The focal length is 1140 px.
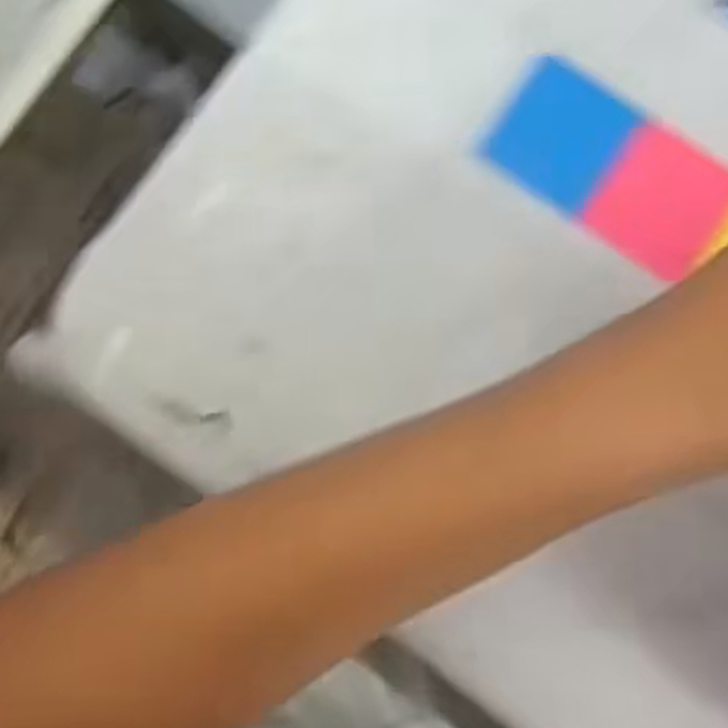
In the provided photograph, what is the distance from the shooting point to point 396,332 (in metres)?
0.390

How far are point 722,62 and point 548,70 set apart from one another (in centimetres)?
6.1

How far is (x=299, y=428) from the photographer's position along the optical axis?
0.393 m

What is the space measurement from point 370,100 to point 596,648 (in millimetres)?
206

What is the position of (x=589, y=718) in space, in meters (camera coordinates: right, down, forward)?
(0.077, 0.121, 0.407)

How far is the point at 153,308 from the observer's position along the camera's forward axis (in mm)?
401

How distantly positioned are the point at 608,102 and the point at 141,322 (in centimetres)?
18.2

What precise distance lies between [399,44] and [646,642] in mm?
225

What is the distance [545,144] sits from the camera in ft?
1.312

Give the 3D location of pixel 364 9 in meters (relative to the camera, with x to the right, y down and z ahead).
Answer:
(0.000, -0.126, 0.399)

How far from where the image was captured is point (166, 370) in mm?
401

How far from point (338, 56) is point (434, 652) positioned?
8.20 inches

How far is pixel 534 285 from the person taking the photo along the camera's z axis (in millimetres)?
395

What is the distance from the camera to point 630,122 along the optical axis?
404mm

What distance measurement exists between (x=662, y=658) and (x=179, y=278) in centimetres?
21.3

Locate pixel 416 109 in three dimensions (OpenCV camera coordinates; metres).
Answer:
(0.018, -0.089, 0.396)

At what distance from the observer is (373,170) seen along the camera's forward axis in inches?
15.50

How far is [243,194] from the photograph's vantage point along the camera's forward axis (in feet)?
1.295
